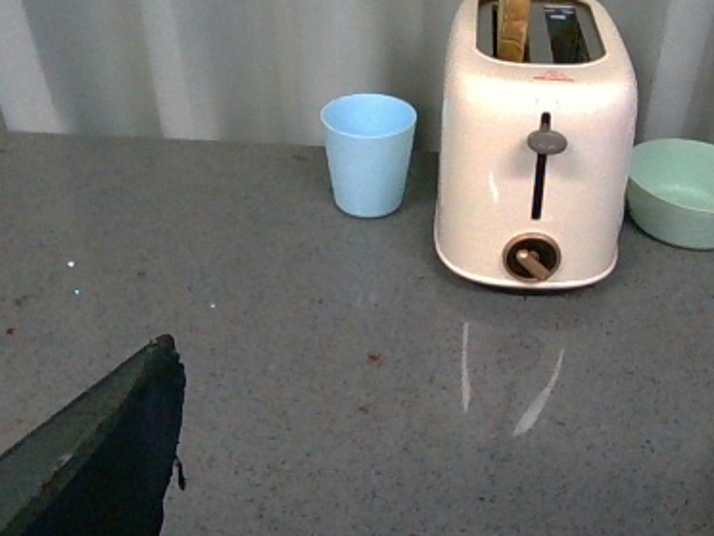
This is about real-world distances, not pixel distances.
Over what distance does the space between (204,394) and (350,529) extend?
0.135 metres

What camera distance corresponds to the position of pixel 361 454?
0.450 m

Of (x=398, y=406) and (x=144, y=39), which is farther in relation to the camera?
(x=144, y=39)

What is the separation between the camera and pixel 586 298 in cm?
56.0

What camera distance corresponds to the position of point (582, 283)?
544 millimetres

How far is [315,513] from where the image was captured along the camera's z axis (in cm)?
41.9

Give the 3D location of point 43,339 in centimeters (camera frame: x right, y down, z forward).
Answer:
(-21.0, 4.7, 54.1)

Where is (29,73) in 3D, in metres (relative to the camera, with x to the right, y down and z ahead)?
(-0.313, -0.187, 0.749)

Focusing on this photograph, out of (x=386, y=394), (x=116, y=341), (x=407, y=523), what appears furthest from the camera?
(x=116, y=341)

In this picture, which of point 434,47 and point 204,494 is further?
point 434,47

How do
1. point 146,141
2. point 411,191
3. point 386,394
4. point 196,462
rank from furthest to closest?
point 146,141, point 411,191, point 386,394, point 196,462

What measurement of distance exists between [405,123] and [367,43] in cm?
9.7

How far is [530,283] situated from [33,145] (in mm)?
523

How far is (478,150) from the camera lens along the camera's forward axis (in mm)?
495

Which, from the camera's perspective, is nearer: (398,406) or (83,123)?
(398,406)

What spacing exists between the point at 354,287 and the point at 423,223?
0.338 feet

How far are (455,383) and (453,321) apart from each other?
6.1 cm

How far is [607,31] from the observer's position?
1.802 feet

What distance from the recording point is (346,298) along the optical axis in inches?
22.30

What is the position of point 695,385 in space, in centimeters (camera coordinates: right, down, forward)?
(21.9, 7.6, 48.5)

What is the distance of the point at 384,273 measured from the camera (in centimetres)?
59.2

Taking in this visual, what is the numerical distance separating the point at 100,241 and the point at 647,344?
1.406ft

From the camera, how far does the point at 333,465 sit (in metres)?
0.444
